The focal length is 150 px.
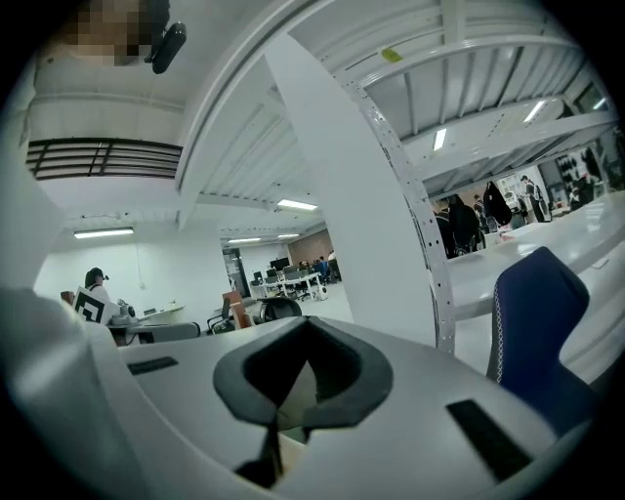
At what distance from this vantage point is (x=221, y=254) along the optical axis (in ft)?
11.338

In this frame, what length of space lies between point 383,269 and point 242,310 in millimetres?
3806

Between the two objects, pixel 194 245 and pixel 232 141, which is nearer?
pixel 232 141

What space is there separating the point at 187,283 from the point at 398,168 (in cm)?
379.0

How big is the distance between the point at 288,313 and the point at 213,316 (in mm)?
3065

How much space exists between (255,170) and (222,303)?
2.995 metres

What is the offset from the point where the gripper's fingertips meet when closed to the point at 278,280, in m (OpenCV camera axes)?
(-1.050, 1.069, 4.600)

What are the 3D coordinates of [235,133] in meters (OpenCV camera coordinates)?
(-0.884, -1.335, 1.371)

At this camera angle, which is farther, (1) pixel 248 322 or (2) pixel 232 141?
(1) pixel 248 322

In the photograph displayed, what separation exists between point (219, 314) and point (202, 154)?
123.52 inches

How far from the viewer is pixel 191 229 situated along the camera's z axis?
297.8cm

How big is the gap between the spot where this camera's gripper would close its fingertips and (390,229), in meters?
0.297

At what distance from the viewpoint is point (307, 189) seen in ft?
11.190

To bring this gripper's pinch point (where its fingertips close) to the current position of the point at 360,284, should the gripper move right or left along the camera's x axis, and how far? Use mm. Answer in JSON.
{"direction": "right", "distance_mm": 137}

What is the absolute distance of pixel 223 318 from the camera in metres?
2.458

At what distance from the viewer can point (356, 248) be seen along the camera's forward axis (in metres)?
0.365

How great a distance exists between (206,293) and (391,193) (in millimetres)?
3790

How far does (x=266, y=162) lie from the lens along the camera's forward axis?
2.081 m

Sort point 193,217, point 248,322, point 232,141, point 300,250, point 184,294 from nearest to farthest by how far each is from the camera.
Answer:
point 232,141 < point 184,294 < point 193,217 < point 248,322 < point 300,250

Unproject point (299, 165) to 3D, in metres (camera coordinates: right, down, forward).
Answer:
(-0.207, -1.437, 2.413)

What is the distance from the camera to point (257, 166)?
2.108 metres

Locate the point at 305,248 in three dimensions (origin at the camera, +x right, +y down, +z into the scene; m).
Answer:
(-0.225, 0.073, 5.635)

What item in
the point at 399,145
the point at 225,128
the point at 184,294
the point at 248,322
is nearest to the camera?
the point at 399,145

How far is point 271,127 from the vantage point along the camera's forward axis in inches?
57.54

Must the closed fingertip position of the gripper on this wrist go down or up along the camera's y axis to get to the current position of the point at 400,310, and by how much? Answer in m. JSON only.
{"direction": "down", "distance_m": 0.101}

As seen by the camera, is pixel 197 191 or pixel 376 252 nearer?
pixel 376 252

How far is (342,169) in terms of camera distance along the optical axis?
365mm
